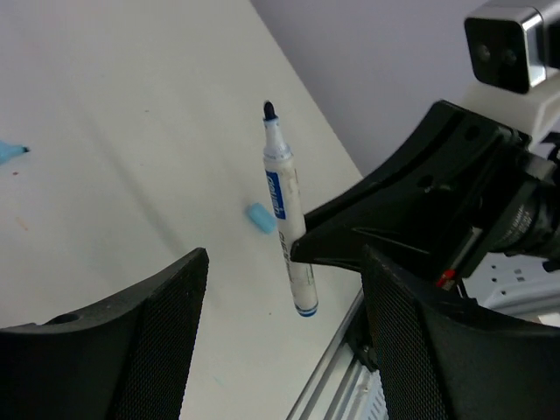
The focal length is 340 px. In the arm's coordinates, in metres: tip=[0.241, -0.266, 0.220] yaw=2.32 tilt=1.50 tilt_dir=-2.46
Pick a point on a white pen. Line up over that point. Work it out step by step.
White pen: at (283, 185)
Where the gripper would land: (110, 342)
Offset right in the image ~ -0.001 m
Offset up in the image ~ 0.035 m
Image right, in the arm's axes = (cos(yaw), sin(yaw)) = (cos(2.32), sin(2.32)) = (-0.681, 0.732)
Image up, in the arm's axes = (-sin(yaw), cos(yaw)) = (-0.732, -0.681)
Move = offset right * image right + offset up * image up = -0.001 * (-0.681, 0.732) + 0.035 * (-0.732, -0.681) = (-0.025, -0.025) m
New position = tip + move = (0.241, -0.266) + (-0.025, -0.025) = (0.216, -0.291) m
Distance to move = sqrt((-0.025)**2 + (-0.025)**2) = 0.035 m
Lined up before the move (within 0.02 m)? 0.035 >= 0.02, so no
